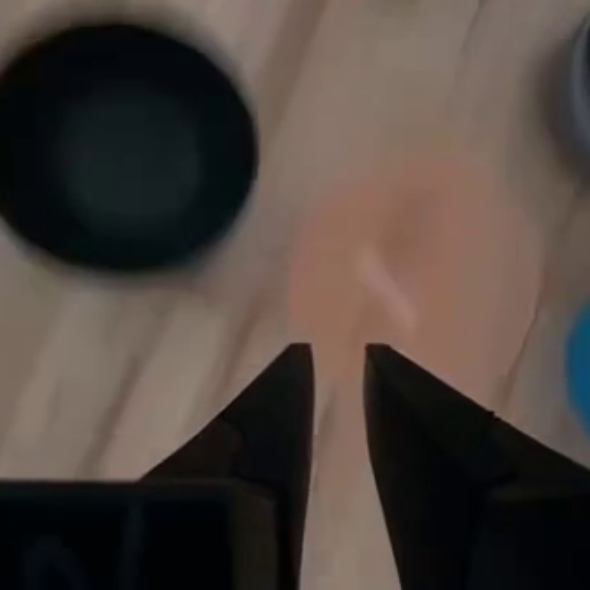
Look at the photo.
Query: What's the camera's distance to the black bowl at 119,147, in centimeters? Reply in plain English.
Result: Judging by eye, the black bowl at 119,147 is 39.3 cm from the camera.
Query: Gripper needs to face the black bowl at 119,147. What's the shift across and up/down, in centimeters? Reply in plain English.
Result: Aiming the tool tip at the black bowl at 119,147 without moving forward requires 13.2 cm to the left and 0.6 cm up.
